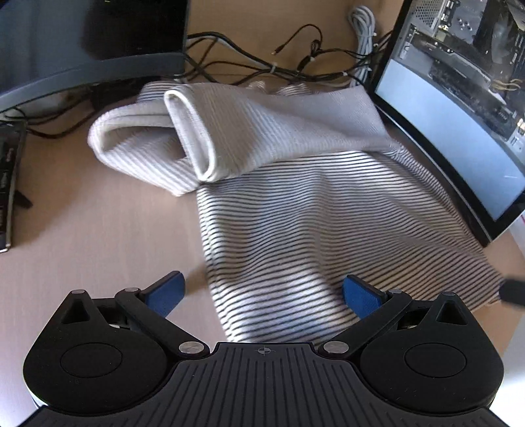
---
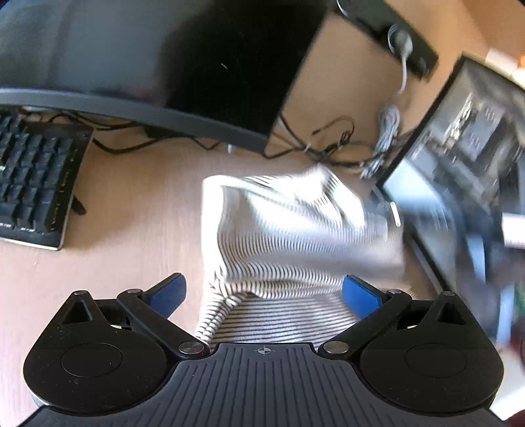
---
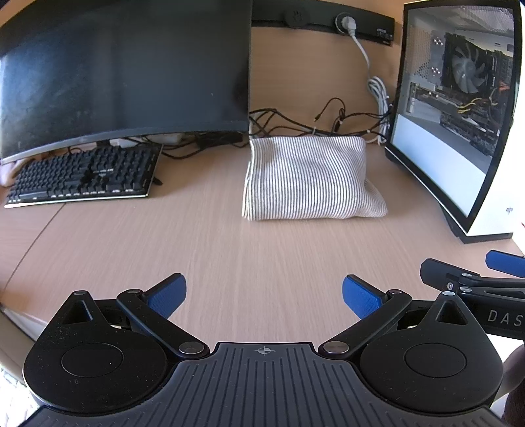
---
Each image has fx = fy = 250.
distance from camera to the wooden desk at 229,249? 30.2 cm
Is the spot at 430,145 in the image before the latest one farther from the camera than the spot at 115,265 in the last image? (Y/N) Y
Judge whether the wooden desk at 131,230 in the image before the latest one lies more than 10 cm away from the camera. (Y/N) Y
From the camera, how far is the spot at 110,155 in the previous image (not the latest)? 26.3 cm
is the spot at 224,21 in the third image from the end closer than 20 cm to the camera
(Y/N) N
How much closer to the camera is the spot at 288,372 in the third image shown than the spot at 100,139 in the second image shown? 22.1 cm
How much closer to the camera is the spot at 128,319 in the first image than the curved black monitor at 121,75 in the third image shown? 26.2 cm
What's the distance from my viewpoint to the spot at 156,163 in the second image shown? 29.3 cm
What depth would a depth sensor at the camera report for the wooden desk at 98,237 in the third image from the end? 15.4 cm
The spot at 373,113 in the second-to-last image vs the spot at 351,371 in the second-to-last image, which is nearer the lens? the spot at 351,371 in the second-to-last image
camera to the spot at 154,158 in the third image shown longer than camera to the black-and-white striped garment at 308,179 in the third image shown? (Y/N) Y
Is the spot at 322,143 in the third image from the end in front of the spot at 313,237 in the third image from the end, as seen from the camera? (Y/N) N
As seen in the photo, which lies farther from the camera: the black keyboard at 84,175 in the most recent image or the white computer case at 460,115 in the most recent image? the black keyboard
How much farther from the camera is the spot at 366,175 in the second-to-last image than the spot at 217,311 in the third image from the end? 42.6 cm
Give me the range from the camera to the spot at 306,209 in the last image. 32.3 cm
